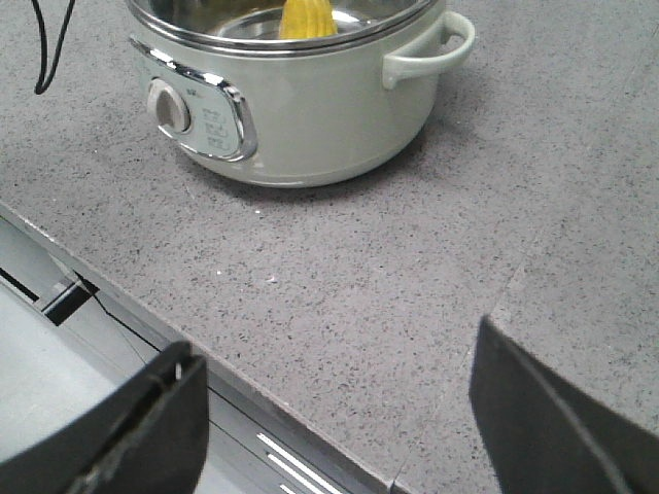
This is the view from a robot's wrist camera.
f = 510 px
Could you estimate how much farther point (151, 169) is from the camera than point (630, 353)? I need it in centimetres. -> about 11.6 cm
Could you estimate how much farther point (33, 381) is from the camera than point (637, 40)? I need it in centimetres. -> about 69.7 cm
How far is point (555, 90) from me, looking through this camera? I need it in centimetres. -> about 49.4 cm
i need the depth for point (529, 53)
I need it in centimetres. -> about 53.3 cm
